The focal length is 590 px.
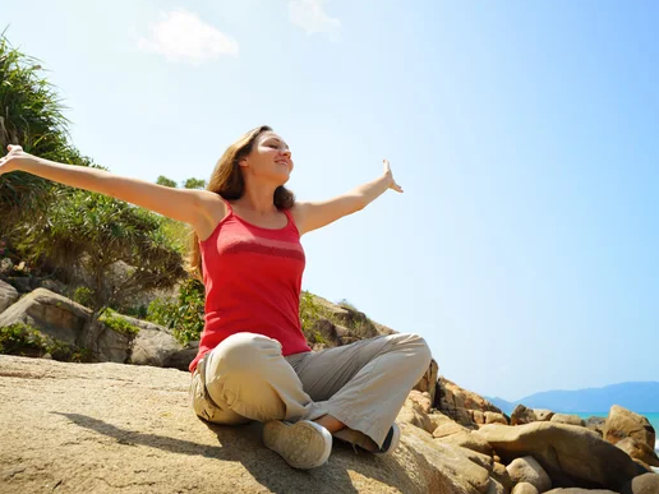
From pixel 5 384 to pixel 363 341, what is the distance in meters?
2.18

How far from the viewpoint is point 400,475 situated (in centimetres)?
324

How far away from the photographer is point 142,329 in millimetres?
13234

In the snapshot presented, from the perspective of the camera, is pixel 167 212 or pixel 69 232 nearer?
pixel 167 212

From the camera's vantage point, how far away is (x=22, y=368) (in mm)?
4085

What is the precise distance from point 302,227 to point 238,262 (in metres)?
0.71

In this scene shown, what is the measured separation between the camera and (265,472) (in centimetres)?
266

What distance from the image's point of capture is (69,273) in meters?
17.2

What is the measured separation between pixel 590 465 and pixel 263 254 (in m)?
7.78

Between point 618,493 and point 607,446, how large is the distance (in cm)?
69

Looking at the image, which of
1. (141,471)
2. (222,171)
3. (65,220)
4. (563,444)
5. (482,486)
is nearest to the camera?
(141,471)

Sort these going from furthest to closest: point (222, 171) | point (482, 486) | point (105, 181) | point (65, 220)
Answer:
point (65, 220), point (482, 486), point (222, 171), point (105, 181)

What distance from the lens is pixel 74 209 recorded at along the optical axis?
13.2m

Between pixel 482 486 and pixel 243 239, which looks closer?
pixel 243 239

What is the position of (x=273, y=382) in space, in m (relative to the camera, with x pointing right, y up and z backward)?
(-0.24, -0.59, -2.58)

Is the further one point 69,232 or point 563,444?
point 69,232

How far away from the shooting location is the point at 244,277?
10.2 feet

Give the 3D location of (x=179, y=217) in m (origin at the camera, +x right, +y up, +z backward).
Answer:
(-0.84, 0.16, -3.29)

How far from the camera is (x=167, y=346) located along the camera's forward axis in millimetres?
11894

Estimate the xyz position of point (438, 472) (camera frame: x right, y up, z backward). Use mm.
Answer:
(728, -1507, -3948)

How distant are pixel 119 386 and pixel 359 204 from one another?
81.2 inches

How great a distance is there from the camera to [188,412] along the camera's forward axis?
335 cm

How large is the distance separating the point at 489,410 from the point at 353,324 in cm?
537
